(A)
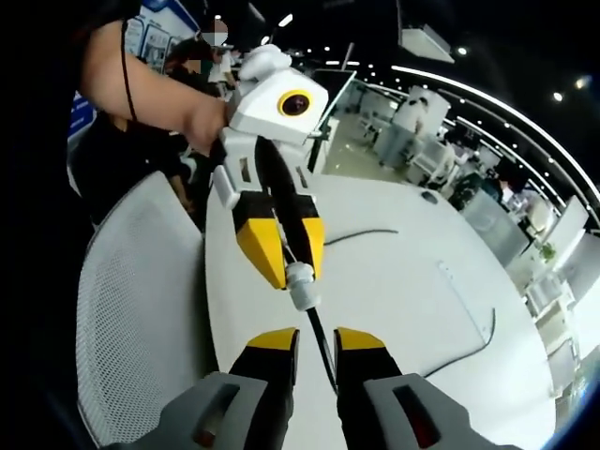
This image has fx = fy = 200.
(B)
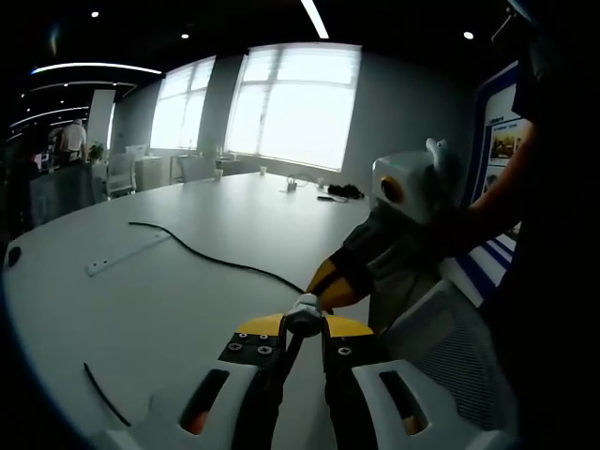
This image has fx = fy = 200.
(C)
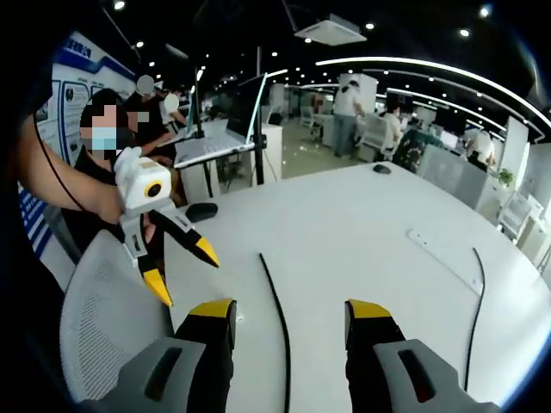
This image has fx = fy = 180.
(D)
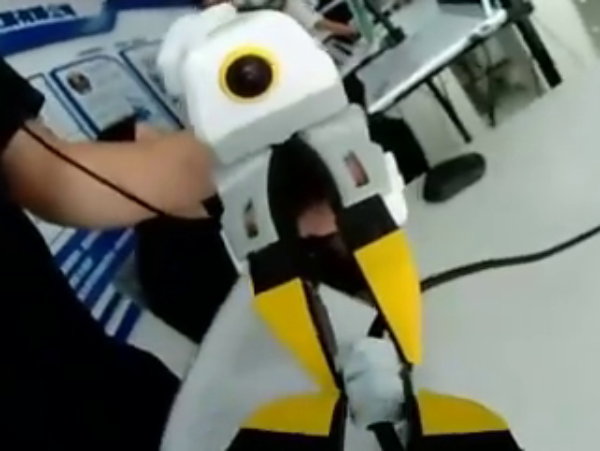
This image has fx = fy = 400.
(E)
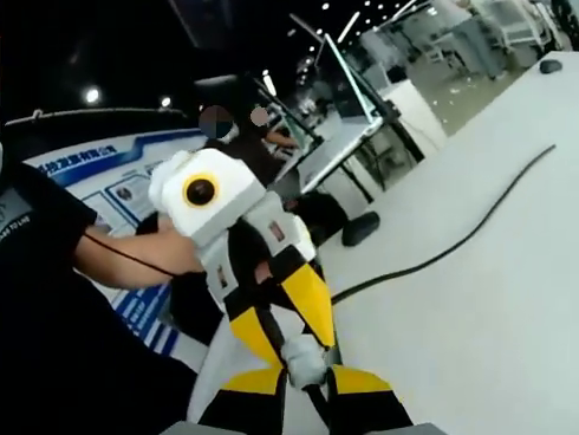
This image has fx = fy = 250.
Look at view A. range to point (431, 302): 37.7 centimetres
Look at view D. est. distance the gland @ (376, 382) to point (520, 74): 265.2 centimetres
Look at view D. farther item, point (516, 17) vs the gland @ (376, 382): Point (516, 17)
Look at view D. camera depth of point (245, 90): 15.7 centimetres
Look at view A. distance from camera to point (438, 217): 73.5 centimetres
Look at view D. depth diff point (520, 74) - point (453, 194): 163.5 centimetres
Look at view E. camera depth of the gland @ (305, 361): 10.2 centimetres
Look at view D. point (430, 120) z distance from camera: 169.6 centimetres
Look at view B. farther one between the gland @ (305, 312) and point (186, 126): Point (186, 126)
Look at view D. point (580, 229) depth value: 30.5 centimetres
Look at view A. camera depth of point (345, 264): 39.9 centimetres
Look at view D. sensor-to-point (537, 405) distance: 22.6 centimetres
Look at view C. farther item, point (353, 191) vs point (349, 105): Point (349, 105)
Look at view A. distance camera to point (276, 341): 8.4 centimetres
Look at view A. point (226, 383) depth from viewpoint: 5.0 centimetres
